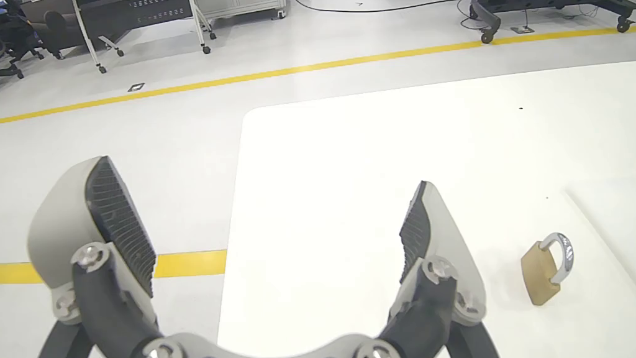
Query: Could a parallel gripper set to 5 centimetres close around the padlock seen at (x=543, y=271)?
Result: Yes.
